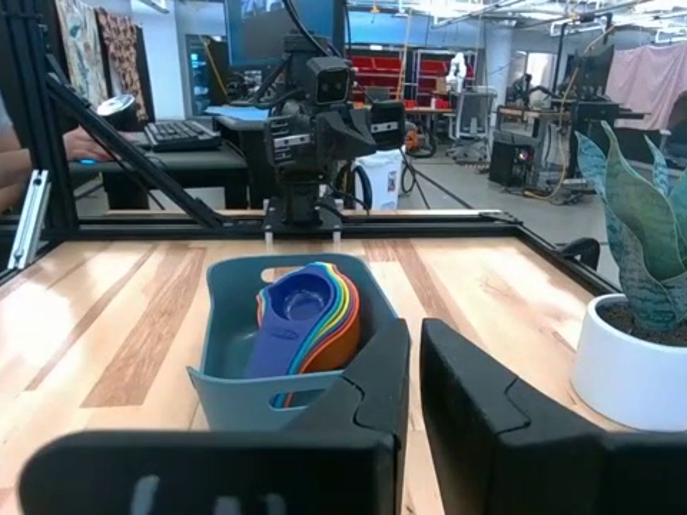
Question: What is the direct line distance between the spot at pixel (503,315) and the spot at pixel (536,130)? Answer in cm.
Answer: 487.1 cm

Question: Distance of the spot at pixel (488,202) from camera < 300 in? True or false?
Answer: true

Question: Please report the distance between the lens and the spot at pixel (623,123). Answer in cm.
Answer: 481.2 cm

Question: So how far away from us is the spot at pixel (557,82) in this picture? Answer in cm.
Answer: 490.4 cm

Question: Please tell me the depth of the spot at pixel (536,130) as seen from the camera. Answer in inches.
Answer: 189.2 in

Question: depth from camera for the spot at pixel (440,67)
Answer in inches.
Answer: 199.3 in

